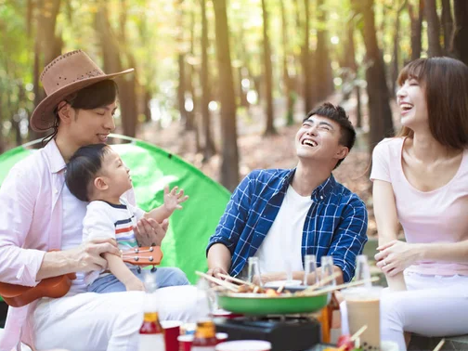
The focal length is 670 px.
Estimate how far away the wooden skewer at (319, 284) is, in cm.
245.9
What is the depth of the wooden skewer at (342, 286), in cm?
241.6
